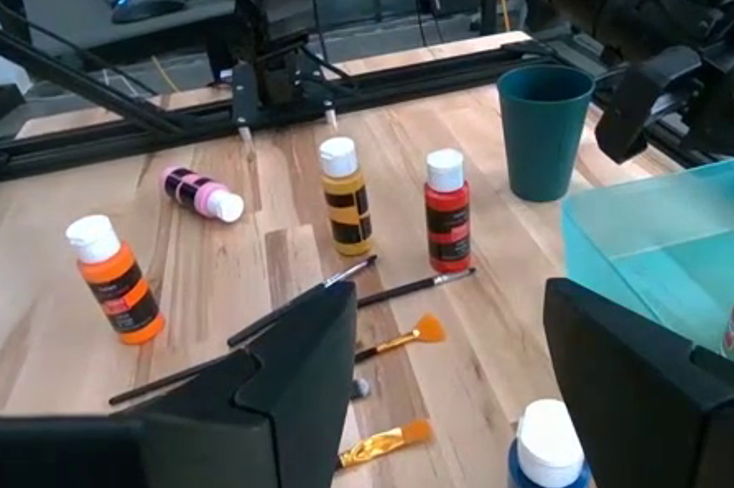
<question>In a horizontally flipped copy of this photo, which side of the yellow bottle @ [341, 174] would the dark green cup @ [557, 119] be on: right or left?</question>
<answer>left</answer>
<question>If the arm was aimed at the dark green cup @ [557, 119] but stopped at the yellow bottle @ [341, 174], on which side of its target did it miss, right or left?</question>
<answer>left</answer>
